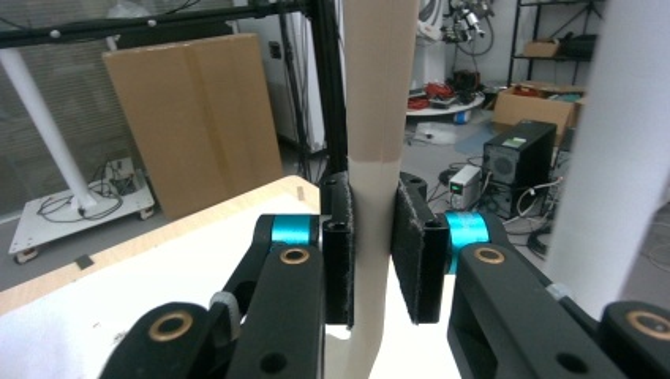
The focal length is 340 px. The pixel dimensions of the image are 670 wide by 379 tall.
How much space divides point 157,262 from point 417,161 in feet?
6.49

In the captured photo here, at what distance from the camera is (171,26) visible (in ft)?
3.70

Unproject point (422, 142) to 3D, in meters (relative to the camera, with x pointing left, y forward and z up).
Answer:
(-0.665, 2.596, 0.349)

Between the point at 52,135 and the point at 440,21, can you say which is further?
the point at 440,21

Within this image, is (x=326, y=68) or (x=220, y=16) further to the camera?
(x=326, y=68)

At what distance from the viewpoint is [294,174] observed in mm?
2251

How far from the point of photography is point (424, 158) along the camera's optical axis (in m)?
2.36

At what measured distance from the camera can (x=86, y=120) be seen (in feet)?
7.06

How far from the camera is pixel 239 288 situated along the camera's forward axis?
0.07 meters

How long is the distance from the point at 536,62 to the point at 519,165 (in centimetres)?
179.0

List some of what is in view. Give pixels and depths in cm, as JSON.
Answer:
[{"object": "beige handle", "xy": [378, 149], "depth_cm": 8.7}]

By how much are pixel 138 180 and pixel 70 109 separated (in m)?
0.58

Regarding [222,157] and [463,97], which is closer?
[222,157]

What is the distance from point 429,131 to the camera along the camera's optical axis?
2.71m

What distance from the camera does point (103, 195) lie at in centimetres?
207.4

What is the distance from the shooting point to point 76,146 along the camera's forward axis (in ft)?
7.10

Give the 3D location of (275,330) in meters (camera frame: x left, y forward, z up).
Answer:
(0.009, 0.050, -0.021)

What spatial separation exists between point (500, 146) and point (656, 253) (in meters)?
0.73
